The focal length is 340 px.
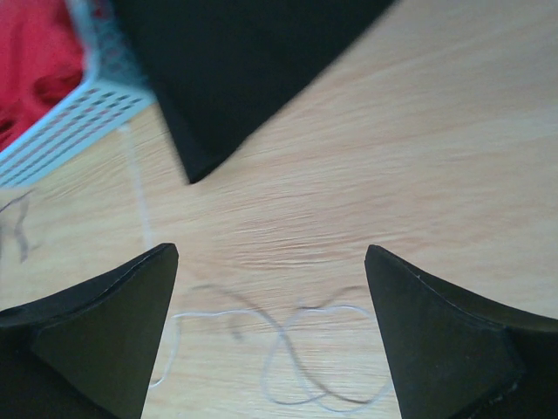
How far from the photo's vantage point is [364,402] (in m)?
0.263

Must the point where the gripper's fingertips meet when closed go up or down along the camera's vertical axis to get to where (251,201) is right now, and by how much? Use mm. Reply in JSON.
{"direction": "up", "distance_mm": 24}

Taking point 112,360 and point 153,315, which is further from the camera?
point 153,315

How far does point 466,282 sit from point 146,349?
20.8cm

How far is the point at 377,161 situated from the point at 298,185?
6.7 centimetres

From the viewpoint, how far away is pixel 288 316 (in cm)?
29.1

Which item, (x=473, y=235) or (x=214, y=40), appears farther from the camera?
(x=214, y=40)

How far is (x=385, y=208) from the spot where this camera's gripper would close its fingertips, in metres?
0.136

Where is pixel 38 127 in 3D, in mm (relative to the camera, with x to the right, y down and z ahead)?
(-209, -73, 310)

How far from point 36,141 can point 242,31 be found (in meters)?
0.231

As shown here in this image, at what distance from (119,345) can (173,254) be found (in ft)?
0.168

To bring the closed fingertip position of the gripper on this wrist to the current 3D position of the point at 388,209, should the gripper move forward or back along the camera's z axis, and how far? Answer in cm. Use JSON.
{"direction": "forward", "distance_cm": 9.9}

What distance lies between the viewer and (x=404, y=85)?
23.8 cm

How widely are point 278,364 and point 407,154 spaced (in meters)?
0.207

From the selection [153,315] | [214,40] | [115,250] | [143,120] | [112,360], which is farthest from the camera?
[115,250]

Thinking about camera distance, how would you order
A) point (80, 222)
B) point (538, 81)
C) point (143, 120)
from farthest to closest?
point (80, 222), point (143, 120), point (538, 81)

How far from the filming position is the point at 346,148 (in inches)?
10.26

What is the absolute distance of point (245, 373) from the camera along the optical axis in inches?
12.40

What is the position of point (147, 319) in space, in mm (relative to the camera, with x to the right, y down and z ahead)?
(-42, 39, 117)

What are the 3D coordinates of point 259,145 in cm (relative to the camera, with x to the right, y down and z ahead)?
(-1.0, -5.4, 29.6)

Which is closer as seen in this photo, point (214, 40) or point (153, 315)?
point (153, 315)

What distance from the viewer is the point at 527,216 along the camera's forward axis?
20.8 cm

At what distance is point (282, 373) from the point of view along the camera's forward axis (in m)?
0.296

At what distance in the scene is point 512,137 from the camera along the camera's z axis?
0.688 feet

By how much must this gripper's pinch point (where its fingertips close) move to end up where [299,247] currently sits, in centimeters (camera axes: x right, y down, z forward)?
(3.0, 1.5, 13.4)

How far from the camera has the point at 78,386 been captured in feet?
0.259

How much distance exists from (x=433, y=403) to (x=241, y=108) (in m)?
0.250
